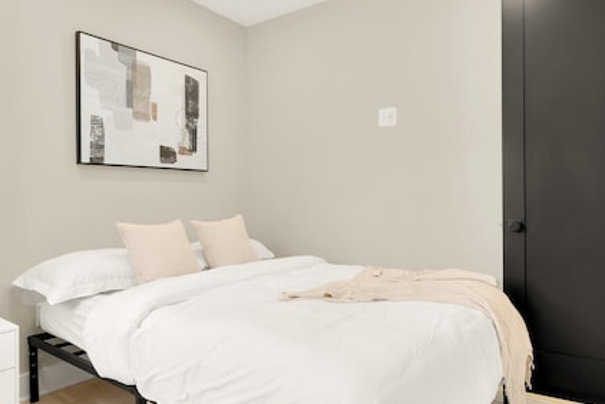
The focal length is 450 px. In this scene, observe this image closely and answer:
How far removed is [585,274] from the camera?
8.83ft

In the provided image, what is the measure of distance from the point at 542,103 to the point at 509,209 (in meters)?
0.67

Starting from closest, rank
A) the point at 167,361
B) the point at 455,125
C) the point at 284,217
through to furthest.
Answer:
1. the point at 167,361
2. the point at 455,125
3. the point at 284,217

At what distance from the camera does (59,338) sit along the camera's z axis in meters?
2.49

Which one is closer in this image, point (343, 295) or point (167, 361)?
point (167, 361)

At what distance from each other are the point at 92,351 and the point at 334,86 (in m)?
2.63

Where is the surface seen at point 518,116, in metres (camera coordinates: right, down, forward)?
(1.33, -0.53, 2.86)

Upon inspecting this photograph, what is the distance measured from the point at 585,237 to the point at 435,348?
165 centimetres

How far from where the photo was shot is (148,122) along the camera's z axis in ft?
10.4

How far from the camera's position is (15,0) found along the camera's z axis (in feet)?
8.04

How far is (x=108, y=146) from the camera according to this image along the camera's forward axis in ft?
9.53

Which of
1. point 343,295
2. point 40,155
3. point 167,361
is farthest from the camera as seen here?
point 40,155

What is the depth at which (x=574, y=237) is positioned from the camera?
2719 millimetres

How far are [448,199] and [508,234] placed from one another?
437 mm

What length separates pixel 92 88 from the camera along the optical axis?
9.17 feet

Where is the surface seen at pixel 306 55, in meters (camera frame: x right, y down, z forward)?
(0.02, -1.24, 3.78)

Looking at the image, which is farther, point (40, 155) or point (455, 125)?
point (455, 125)

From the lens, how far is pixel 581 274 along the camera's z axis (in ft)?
8.86

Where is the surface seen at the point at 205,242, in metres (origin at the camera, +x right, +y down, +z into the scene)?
(-0.65, 0.27, 2.93)

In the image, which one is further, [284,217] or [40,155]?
[284,217]

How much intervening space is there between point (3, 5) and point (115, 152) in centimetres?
103

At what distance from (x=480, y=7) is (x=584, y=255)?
1.69 m

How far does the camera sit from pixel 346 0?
357 cm
